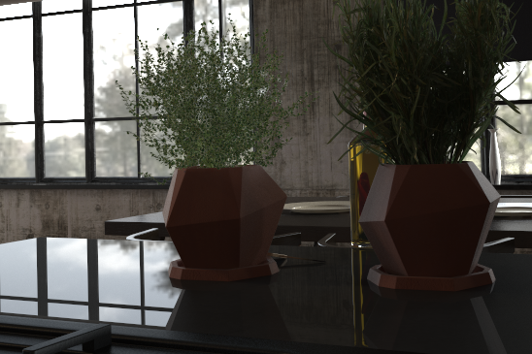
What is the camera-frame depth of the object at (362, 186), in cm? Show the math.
Edge pixels: (359, 143), (361, 247)
Actual size across the line of sight ≈ 13.9 cm
Size in pixels = sqrt((361 - 359)^2 + (247 - 143)^2) = 104 px
Focal length ≈ 860 px
Distance from the camera = focal length * actual size / size in pixels = 860 * 13.9 / 104 = 114.9 cm
